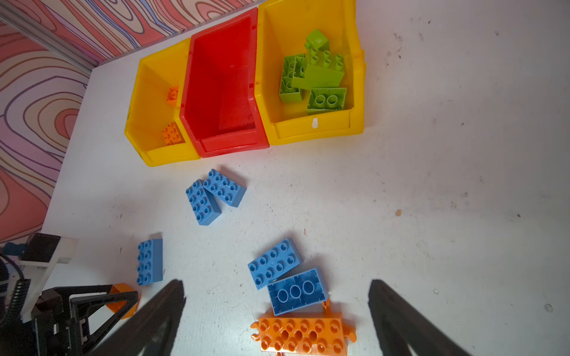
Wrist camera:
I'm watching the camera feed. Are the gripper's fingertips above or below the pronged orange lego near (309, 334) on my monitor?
Above
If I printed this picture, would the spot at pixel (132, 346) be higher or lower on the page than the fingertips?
Lower
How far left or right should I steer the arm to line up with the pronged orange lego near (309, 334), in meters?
right: 0.035
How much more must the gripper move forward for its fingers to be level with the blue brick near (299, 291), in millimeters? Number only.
87
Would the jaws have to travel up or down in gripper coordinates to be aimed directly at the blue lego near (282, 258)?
down
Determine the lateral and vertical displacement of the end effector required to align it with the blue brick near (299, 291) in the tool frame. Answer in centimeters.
right: 2.5, down: 12.1
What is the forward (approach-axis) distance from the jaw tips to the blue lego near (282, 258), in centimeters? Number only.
11.6
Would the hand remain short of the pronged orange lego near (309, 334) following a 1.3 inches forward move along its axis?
Yes
